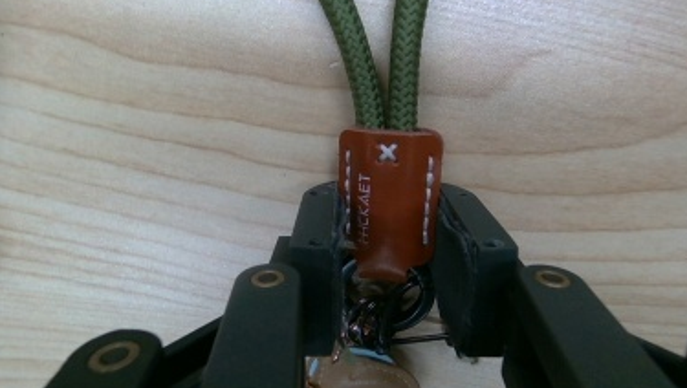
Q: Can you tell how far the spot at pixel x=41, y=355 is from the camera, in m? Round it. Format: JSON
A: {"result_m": 0.13}
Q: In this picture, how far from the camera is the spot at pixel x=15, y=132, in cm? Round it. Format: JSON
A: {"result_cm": 10}
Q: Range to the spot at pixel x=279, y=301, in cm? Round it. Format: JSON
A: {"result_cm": 6}
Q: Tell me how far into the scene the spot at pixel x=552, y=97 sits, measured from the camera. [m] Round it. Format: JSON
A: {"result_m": 0.10}
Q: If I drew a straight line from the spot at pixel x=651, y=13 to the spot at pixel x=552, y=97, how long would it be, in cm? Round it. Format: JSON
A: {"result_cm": 3}
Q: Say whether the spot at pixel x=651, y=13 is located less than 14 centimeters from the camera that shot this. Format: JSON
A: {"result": true}
